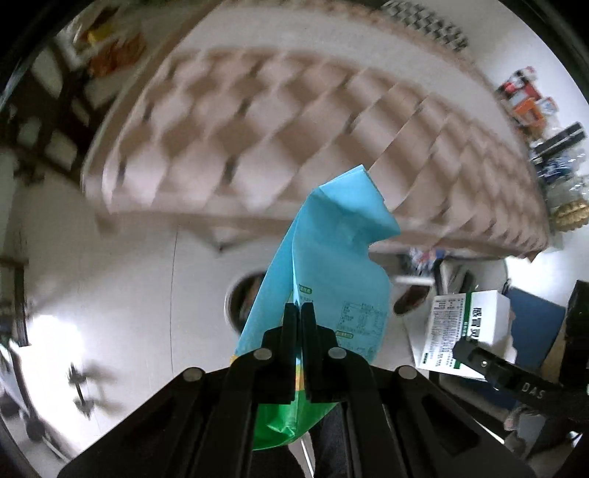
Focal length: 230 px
### Measure the straight-line distance from the spot at x=402, y=119 to the spot at x=221, y=248. I need it in centimetres. Digits only.
81.8

### Do you think the spot at x=282, y=157 or the spot at x=402, y=119 is closer to the camera?
spot at x=282, y=157

### How much deeper does the spot at x=221, y=248 sit in the image than the spot at x=371, y=417 in centimetres? Digits only.
85.9

### How much distance separates the camera from the spot at x=422, y=330 in centimetres? Digits only.
97.7

### Compare the spot at x=304, y=291 with the spot at x=375, y=97: which one is closer to the camera?
spot at x=304, y=291

### What is the Euclidean distance between the spot at x=304, y=291 and the spot at x=282, y=157 in centimetres? Digits only.
14.1

